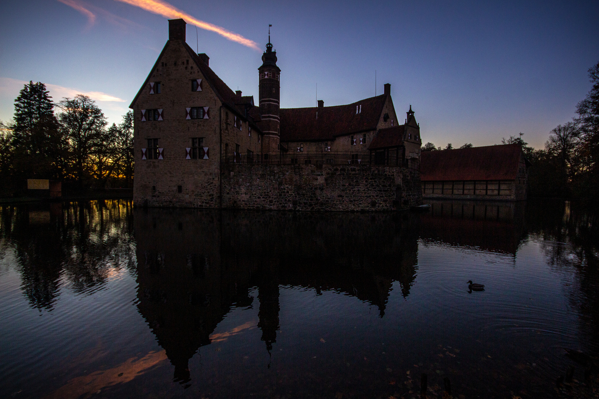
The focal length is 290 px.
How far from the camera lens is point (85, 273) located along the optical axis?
7.96 metres

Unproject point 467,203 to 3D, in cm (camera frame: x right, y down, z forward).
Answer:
(2229, 46, 3812)

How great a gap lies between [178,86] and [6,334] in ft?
80.3

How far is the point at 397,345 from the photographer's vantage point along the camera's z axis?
15.1 ft

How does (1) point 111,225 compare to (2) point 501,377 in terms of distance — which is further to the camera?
(1) point 111,225

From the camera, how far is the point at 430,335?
16.2 ft

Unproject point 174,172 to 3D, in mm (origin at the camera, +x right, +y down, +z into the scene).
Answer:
(-11257, -2410, 25784)

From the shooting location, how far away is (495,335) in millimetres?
4993

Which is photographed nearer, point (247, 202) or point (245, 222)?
point (245, 222)

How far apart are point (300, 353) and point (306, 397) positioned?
0.92 metres

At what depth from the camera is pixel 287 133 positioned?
38.3 m

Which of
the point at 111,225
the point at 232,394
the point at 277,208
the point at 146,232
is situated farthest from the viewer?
the point at 277,208

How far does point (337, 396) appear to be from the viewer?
3.51 metres

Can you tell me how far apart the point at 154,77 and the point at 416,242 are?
84.1 ft

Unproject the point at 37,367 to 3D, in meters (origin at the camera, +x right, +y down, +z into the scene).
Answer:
(-3.65, 2.34, 3.98)

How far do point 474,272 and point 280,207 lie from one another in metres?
18.2

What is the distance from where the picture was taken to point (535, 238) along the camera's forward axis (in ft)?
45.1

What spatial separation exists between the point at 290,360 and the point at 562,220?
25.6 metres

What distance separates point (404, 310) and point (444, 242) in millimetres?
7823

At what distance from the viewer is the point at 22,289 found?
6728 millimetres

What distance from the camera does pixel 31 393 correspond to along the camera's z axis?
3.49 metres

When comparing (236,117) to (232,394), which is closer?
(232,394)

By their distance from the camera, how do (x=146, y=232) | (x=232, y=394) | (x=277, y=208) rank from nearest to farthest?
1. (x=232, y=394)
2. (x=146, y=232)
3. (x=277, y=208)
